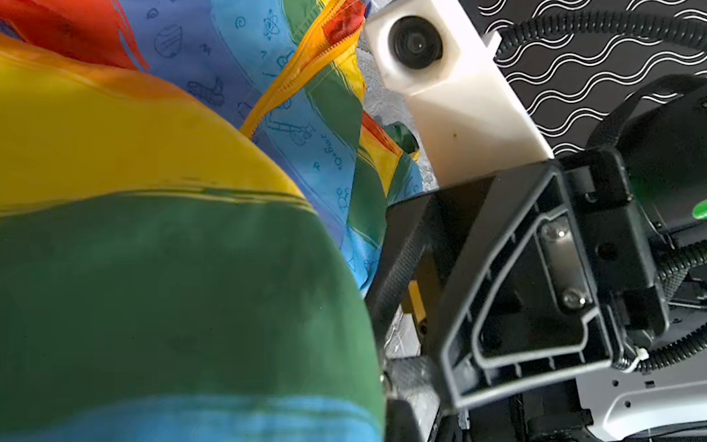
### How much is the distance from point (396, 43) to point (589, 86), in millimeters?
Best guess: 587 millimeters.

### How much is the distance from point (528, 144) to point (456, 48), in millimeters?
Best guess: 44 millimeters.

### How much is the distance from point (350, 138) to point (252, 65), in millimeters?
Best guess: 95 millimeters.

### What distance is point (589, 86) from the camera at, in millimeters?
Depth: 627 millimeters.

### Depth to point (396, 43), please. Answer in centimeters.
Roughly 16.3 centimeters.

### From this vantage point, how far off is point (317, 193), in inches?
It's 12.3 inches away.

